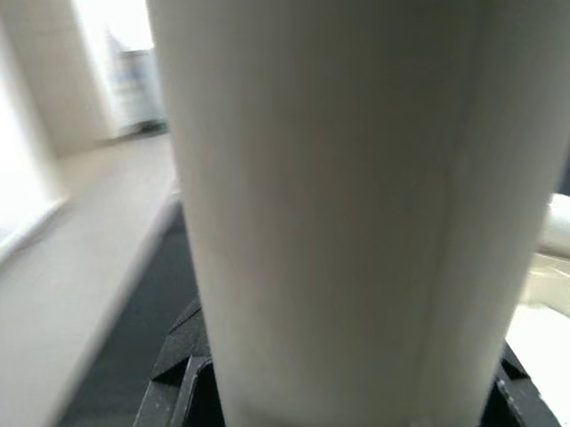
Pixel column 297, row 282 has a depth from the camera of 5 cm.
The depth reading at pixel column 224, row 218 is 5 cm.
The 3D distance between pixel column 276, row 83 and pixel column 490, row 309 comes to 4 cm.
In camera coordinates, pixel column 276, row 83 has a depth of 4 cm.
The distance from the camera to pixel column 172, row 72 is 5 cm.
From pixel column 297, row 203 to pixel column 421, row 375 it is 4 cm.
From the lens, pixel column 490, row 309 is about 5 cm away.
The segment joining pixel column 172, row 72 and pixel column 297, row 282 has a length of 3 cm.
